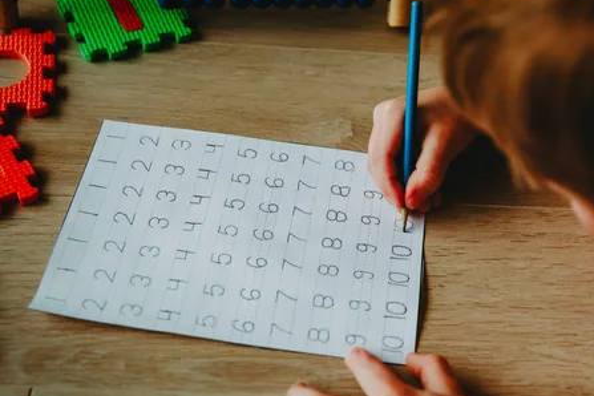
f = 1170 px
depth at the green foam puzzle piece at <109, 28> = 79.9 centimetres
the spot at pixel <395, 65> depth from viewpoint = 81.6 centimetres
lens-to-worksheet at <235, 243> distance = 70.0 centimetres
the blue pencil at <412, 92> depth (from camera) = 69.7 centimetres
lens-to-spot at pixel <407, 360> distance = 66.7 centimetres
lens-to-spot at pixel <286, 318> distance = 67.4 centimetres
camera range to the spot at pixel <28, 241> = 69.1 centimetres
